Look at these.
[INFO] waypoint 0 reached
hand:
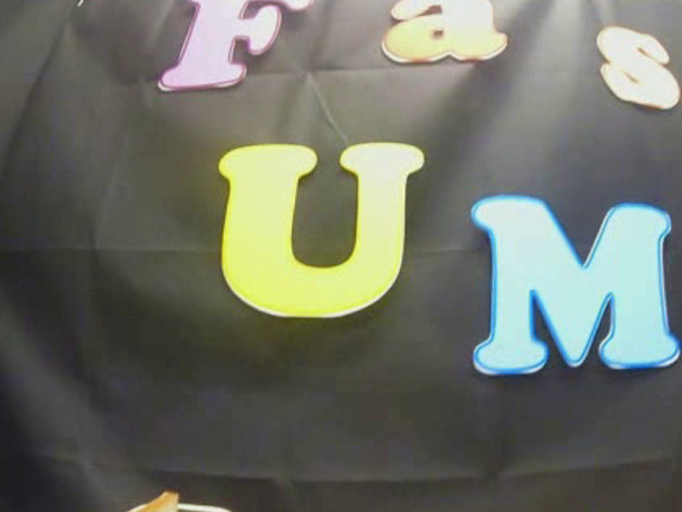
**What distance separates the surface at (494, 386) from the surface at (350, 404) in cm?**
As the crow flies, the surface at (494, 386) to the surface at (350, 404) is 20cm.

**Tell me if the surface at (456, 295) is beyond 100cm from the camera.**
No.

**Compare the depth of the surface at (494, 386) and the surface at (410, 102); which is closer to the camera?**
Depth-wise, of the surface at (494, 386) and the surface at (410, 102), the nearer is the surface at (494, 386).

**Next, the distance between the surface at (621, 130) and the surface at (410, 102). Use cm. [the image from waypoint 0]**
The distance separating the surface at (621, 130) and the surface at (410, 102) is roughly 36cm.

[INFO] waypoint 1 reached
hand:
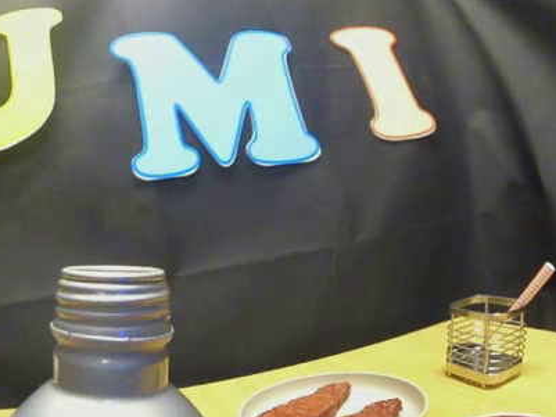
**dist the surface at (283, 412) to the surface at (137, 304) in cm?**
Measured in 3D, the distance from the surface at (283, 412) to the surface at (137, 304) is 42cm.

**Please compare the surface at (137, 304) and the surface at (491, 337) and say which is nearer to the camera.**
In this photo, of the surface at (137, 304) and the surface at (491, 337), the one closer to the camera is the surface at (137, 304).

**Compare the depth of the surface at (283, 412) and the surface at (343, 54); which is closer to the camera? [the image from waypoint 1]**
Of the surface at (283, 412) and the surface at (343, 54), nearest the camera position is the surface at (283, 412).

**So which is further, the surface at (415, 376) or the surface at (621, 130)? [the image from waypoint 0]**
Of the surface at (415, 376) and the surface at (621, 130), the more remote from the camera is the surface at (621, 130).

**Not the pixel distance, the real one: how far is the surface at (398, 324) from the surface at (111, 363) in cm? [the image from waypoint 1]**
The direct distance between the surface at (398, 324) and the surface at (111, 363) works out to 81cm.

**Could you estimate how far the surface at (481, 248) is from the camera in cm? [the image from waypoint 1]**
Along the camera's viewing axis, the surface at (481, 248) is 95cm out.

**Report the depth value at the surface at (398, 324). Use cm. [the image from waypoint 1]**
In camera coordinates, the surface at (398, 324) has a depth of 83cm.

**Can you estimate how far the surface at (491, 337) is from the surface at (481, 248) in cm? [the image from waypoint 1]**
Measured in 3D, the distance from the surface at (481, 248) to the surface at (491, 337) is 49cm.

